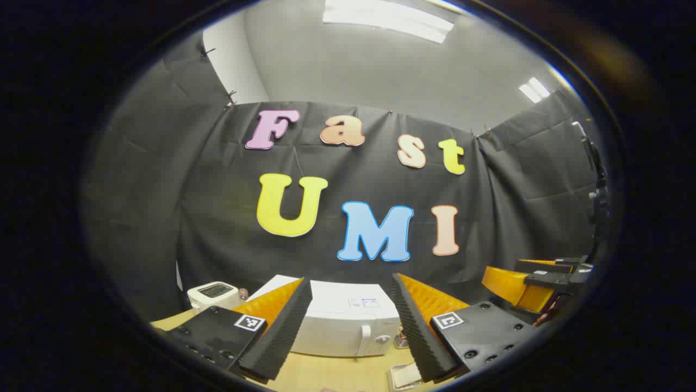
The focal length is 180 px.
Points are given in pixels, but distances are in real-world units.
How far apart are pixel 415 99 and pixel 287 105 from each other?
6.164ft

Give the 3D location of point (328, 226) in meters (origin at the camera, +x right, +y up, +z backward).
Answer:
(-0.089, -0.139, -0.788)

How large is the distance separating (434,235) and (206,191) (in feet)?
4.113

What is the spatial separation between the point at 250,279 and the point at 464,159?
4.883ft

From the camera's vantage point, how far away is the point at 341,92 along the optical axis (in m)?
2.106

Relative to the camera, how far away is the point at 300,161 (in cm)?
86.1

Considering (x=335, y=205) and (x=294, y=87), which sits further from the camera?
(x=294, y=87)

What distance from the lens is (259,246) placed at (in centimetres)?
70.1

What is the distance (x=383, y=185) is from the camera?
868 millimetres

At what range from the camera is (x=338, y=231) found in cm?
78.6

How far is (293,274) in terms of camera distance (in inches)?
27.34

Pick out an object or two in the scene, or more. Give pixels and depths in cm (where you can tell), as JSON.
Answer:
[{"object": "white microwave oven", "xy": [340, 321], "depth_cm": 35.5}, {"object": "white toaster", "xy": [214, 294]}]

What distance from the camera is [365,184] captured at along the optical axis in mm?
864

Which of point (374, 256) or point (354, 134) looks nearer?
point (374, 256)

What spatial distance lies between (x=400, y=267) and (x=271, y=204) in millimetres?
711

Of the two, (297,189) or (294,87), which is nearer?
(297,189)

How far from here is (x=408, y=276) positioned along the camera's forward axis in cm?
75.6

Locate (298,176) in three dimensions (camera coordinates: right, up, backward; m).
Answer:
(-0.249, 0.130, -0.839)
